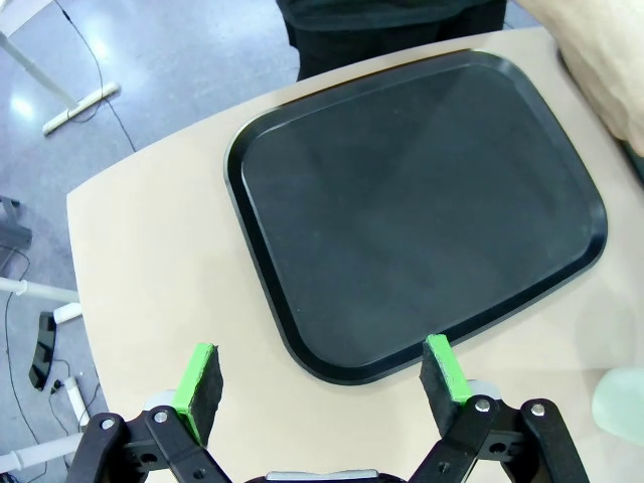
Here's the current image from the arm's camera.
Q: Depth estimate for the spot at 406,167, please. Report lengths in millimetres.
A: Roughly 328 millimetres from the viewpoint.
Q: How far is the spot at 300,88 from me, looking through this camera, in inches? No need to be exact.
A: I'd say 14 inches.
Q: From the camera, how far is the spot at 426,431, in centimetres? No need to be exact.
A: About 28 centimetres.
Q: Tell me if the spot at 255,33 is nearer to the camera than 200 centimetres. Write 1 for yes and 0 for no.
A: 1
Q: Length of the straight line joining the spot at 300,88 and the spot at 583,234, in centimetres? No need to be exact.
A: I'd say 33 centimetres.
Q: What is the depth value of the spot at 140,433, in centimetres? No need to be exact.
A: Around 9 centimetres.
